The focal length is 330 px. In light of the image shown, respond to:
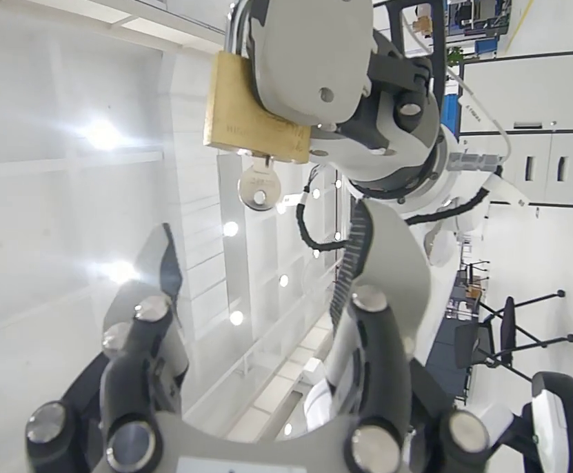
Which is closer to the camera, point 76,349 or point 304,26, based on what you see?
point 304,26

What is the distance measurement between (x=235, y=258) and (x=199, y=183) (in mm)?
1469

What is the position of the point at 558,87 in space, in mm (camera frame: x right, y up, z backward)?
(1294, 709, -1616)

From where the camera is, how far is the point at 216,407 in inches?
222.12

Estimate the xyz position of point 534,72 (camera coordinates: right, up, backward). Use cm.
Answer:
(120.1, 79.0, -163.6)

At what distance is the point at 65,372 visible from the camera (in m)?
4.283

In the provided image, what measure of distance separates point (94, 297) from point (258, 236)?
2.951 meters

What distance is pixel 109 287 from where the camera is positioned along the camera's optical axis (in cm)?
469.6

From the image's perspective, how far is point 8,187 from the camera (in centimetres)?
339.2

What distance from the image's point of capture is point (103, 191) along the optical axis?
169.25 inches

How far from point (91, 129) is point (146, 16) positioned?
1564mm

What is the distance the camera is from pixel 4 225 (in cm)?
343.1

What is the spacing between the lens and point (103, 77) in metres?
3.911

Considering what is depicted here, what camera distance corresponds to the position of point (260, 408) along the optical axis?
6.218 metres

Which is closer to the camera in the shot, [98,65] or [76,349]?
[98,65]

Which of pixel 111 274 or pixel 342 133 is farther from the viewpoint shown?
pixel 111 274

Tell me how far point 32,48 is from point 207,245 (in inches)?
137.08

